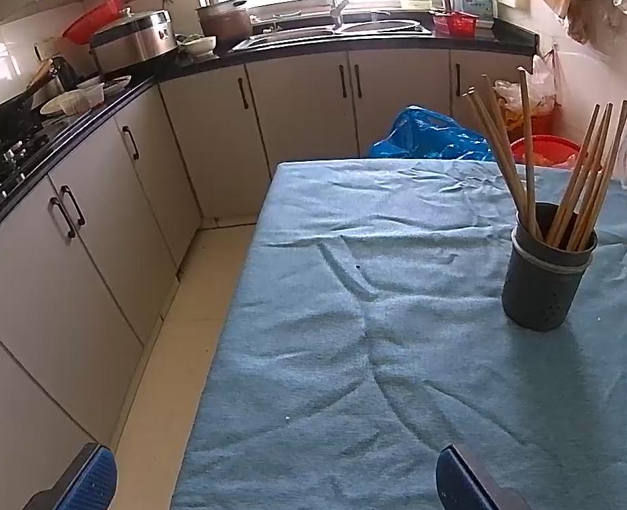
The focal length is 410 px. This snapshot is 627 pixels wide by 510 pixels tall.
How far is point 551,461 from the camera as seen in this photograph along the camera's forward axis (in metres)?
0.257

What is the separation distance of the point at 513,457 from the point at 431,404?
0.276 feet

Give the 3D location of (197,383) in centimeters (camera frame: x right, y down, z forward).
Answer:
(-36.7, 40.1, 122.0)

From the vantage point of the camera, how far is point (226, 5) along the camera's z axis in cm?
153.7

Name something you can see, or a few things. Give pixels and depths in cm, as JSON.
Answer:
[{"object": "narrow floor strip", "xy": [159, 394], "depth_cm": 119.3}]

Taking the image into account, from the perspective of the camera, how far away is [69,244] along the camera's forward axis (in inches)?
36.80

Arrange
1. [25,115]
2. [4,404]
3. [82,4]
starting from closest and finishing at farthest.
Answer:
1. [4,404]
2. [25,115]
3. [82,4]

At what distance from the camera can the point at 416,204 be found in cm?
55.0

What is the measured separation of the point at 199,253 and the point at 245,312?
1405 millimetres

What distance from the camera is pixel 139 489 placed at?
0.938 metres

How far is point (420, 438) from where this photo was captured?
29.1 cm

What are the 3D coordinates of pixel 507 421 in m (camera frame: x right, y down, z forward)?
(0.165, 0.129, 0.292)

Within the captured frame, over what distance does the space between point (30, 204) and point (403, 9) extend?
1.738 m

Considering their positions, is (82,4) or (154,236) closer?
(154,236)

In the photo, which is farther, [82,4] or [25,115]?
[82,4]

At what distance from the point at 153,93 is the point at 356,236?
4.205 ft

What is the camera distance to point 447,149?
0.873 m

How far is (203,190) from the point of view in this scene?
5.820 ft
